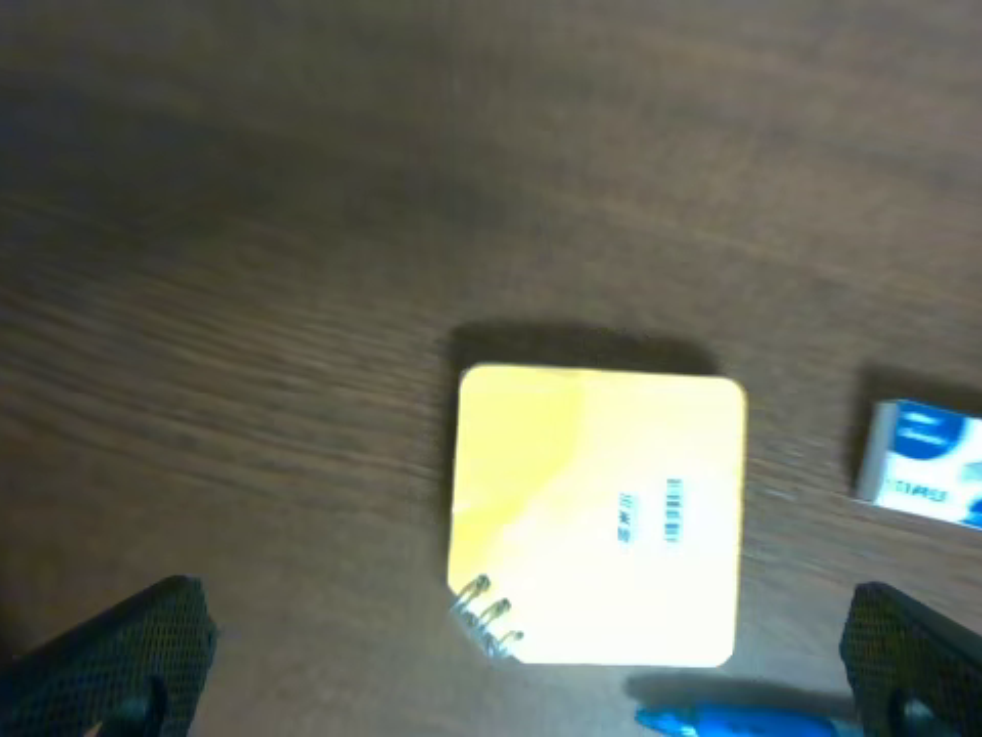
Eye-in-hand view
<question>In the direction the gripper is pointing, how far off is the box at [960, 469], in centimeters? Just the number.</question>
<answer>8.8</answer>
<question>left or right for the box at [960, 469]</question>
<answer>right</answer>
